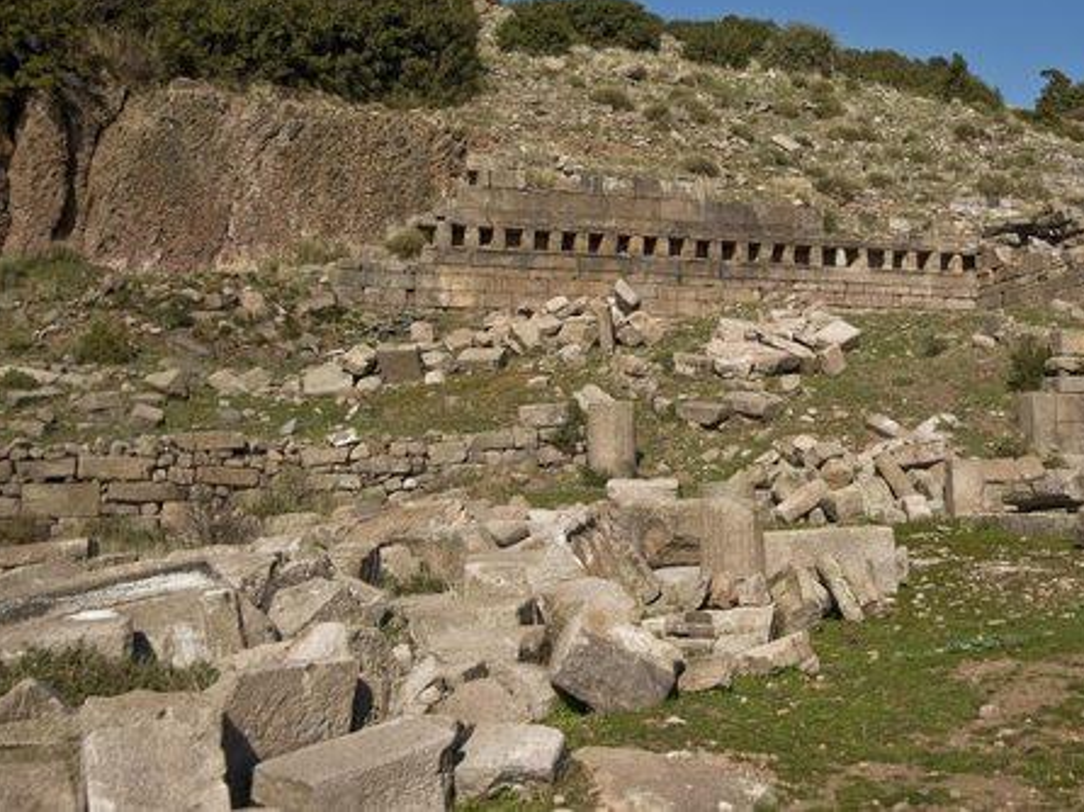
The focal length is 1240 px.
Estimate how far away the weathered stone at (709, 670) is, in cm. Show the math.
Edges: (677, 679), (734, 668)
True size ≈ 38.2 cm
Size in the image = sqrt((734 - 677)^2 + (679 - 668)^2) = 58 px
Distance from the camera = focal length * true size / size in the image = 1240 * 38.2 / 58 = 816.7 cm
